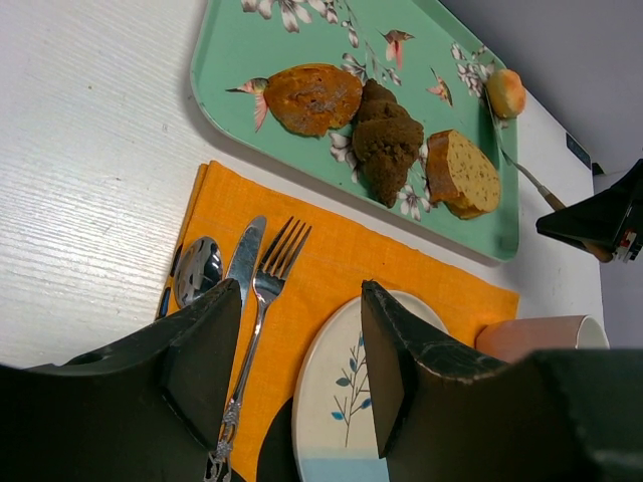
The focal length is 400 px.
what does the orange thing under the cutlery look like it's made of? fabric
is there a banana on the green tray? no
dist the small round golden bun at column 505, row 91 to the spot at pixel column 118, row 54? 48cm
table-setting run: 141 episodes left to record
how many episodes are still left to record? There are 141 episodes left to record.
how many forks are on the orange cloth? one
